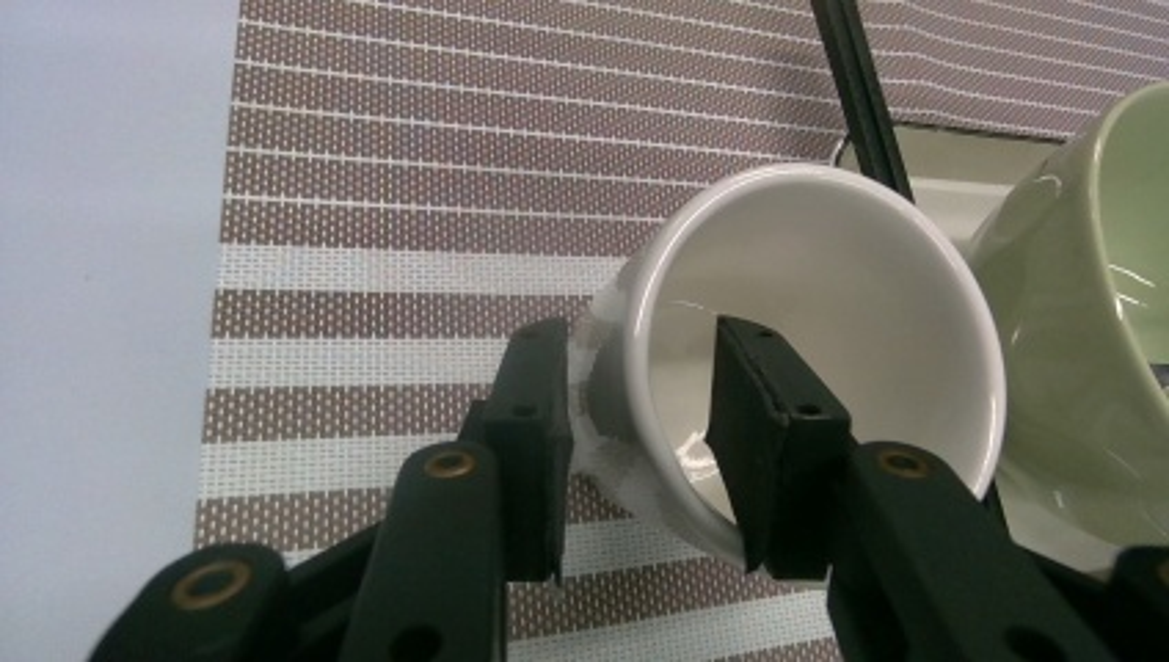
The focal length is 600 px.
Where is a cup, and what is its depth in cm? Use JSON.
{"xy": [1068, 255], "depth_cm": 12.3}
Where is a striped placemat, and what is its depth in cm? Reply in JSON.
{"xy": [472, 142], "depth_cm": 16.1}
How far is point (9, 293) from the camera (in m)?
0.120
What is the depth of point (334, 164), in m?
0.148
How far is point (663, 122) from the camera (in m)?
0.182
